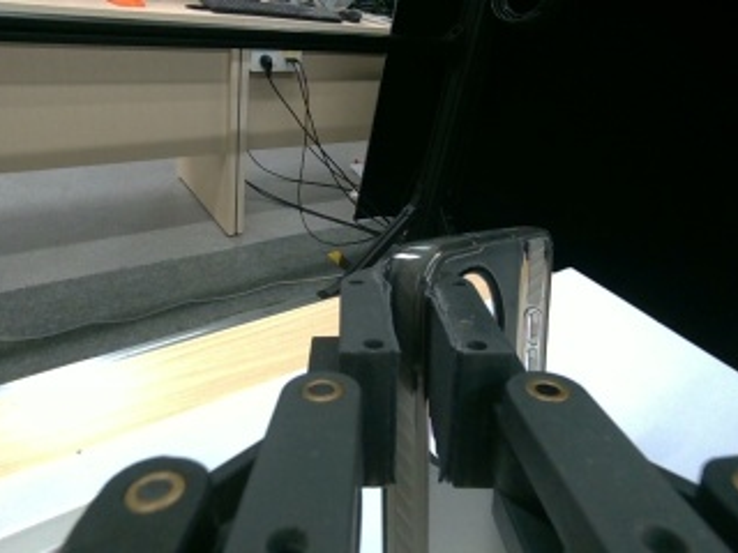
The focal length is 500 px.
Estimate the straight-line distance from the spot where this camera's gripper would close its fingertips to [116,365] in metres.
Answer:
0.411

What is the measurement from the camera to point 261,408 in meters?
0.403

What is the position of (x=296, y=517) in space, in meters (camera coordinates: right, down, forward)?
(-0.007, 0.024, 0.050)

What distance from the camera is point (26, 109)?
4.198 ft

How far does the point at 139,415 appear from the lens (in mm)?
403

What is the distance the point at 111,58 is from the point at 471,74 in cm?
96.5

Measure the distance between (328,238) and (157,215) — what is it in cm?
65.7

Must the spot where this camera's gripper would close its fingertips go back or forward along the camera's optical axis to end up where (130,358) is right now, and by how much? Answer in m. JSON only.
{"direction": "forward", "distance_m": 0.339}

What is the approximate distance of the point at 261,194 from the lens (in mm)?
2160

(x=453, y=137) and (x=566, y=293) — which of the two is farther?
(x=453, y=137)

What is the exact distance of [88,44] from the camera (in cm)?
85.4

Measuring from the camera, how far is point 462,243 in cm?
12.3

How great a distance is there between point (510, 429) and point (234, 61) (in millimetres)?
1618

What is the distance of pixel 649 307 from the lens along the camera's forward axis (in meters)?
1.132

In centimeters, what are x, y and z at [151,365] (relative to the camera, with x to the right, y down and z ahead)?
(-19.7, 8.0, 45.0)

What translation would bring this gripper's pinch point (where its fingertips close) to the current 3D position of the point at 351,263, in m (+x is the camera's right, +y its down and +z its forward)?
(-0.070, -0.053, 1.692)

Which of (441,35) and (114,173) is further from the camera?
(114,173)

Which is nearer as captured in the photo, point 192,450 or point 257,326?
point 192,450

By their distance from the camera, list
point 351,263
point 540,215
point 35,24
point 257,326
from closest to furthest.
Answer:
point 257,326
point 35,24
point 540,215
point 351,263

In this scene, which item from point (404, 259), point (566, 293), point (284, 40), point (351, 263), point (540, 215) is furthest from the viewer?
point (351, 263)

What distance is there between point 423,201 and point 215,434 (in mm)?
1290

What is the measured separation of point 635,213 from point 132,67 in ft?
4.382

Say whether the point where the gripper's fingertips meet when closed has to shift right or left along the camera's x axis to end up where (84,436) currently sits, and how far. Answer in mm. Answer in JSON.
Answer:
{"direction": "left", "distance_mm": 227}

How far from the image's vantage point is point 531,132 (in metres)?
1.280

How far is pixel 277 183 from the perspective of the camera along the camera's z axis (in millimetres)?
2271

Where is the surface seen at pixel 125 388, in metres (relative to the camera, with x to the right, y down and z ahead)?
(-0.208, 0.096, 0.424)

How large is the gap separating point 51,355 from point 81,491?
1.134 metres
